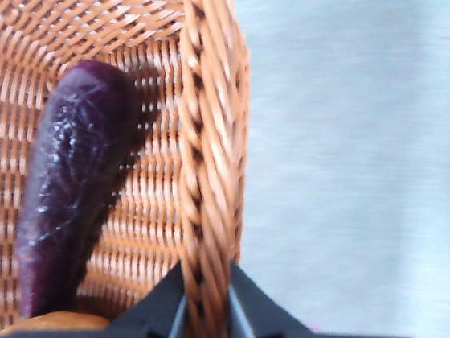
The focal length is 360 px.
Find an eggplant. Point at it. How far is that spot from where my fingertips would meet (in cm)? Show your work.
Where the fingertips would meet: pixel (210, 261), depth ≈ 13.4 cm
Eggplant: pixel (76, 176), depth ≈ 19.0 cm
Ahead = object depth − fingertip depth = 19.0 − 13.4 = 5.6 cm
Right of the fingertips ≈ -7.0 cm
Down from the fingertips ≈ -3.4 cm
Straight-line distance = √(ahead² + right² + down²) = √(5.6² + (-7.0)² + (-3.4)²) = 9.6 cm
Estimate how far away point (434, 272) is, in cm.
26.9
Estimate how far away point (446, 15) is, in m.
0.31
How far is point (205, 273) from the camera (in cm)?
10.1
